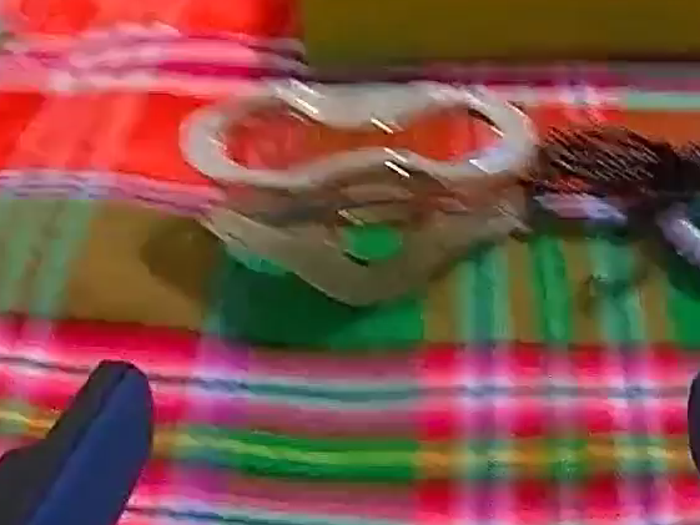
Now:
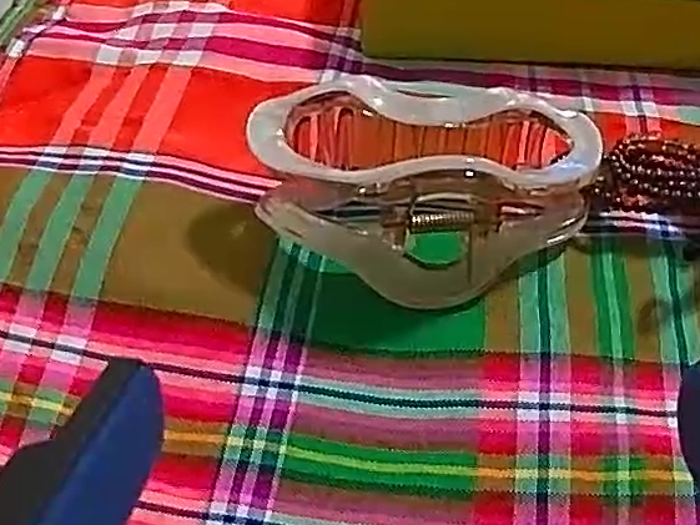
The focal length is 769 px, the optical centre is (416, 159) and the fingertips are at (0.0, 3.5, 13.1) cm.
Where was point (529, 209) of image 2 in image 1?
[463, 200]
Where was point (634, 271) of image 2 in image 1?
[572, 254]
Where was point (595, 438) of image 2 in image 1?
[538, 420]
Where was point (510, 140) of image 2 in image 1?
[445, 136]
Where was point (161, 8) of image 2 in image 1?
[112, 33]
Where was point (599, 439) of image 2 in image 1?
[542, 421]
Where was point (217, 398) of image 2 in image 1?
[170, 400]
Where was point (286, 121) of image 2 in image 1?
[228, 133]
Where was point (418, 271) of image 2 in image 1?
[358, 268]
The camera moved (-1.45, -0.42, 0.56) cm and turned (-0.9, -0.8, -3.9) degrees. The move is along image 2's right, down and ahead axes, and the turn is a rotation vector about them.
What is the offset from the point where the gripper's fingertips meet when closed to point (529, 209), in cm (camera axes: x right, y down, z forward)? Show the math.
In image 1: (463, 200)
Lens distortion: small
Without the rotation = (463, 200) rotated by (0.9, 0.8, 3.9) degrees = (471, 191)
Disparity in x = 471 - 529 = -58 px
Pixels from centre = 471 - 416 = 55 px
Depth = (focal length * move right - pixels from centre * move ahead) / disparity = (769 * (-1.45) - 55 * 0.56) / (-58) = (-1115.05 - 30.8) / (-58) = -1145.85 / (-58) = 19.8 cm
Right of the camera = (x - centre x) * depth / focal length = (529 - 416) * 19.8 / 769 = 2.9 cm
Down from the camera = (y - centre y) * depth / focal length = (209 - 159) * 19.8 / 769 = 1.3 cm
Offset = (right, down, depth) - fingertips = (2.9, 1.3, 19.8) - (0.0, 3.5, 13.1) = (2.9, -2.2, 6.7) cm
Between the fingers? no
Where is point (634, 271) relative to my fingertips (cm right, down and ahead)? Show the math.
In image 1: (572, 254)
Lens distortion: too large to triangulate
Estimated depth: about 20.2 cm
Right of the camera: about 5.9 cm
Down from the camera: about 3.1 cm
Offset = (right, down, depth) - fingertips = (5.9, 3.1, 20.2) - (0.0, 3.5, 13.1) = (5.9, -0.4, 7.1) cm
Between the fingers? no
